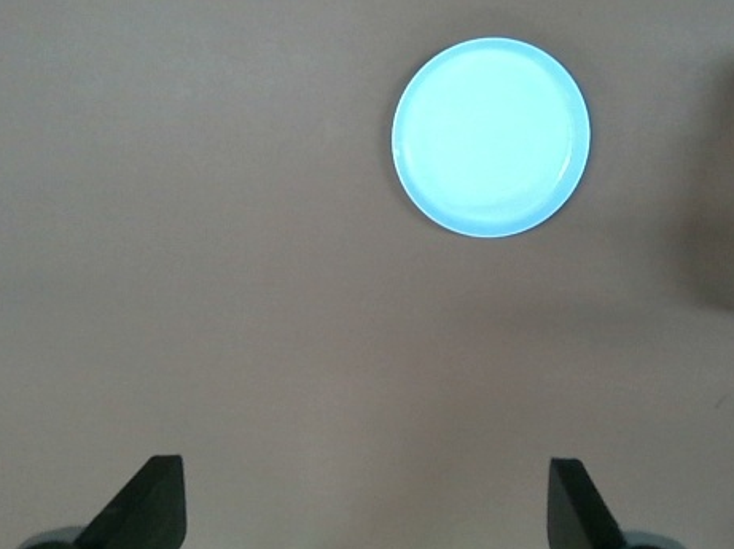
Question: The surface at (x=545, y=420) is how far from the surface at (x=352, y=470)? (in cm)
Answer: 21.6 cm.

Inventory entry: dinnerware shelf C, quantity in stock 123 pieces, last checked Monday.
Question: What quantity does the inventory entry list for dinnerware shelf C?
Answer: 123 pieces

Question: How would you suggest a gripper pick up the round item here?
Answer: Grasp it gently by the rim.

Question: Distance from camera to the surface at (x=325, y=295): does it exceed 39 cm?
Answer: Yep.

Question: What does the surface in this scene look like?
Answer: It is a plain, smooth, grayish-brown surface.

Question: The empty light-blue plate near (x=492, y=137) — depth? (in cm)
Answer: 58.0 cm.

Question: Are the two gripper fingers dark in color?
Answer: Yes, both fingers look black or very dark.

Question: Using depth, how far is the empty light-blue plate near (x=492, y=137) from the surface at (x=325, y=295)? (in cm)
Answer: 23.0 cm.

